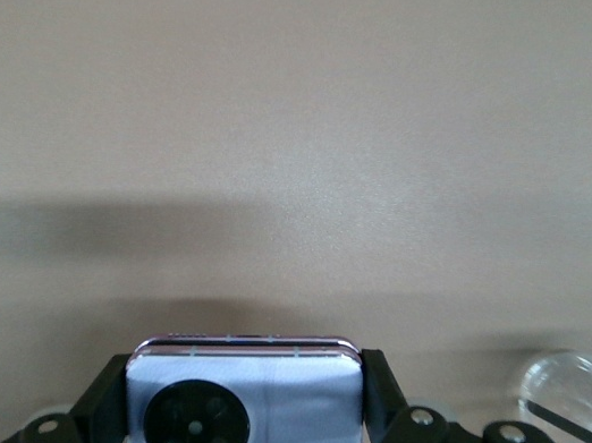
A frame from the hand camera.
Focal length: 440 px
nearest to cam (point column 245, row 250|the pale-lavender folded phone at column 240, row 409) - The pale-lavender folded phone at column 240, row 409.
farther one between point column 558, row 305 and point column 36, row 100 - Point column 558, row 305.
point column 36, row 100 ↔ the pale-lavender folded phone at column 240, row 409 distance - 19.2 centimeters.
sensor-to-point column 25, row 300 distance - 21.9 centimeters.
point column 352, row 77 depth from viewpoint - 24.3 centimeters.
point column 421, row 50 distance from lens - 24.8 centimeters.
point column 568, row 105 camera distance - 26.0 centimeters.
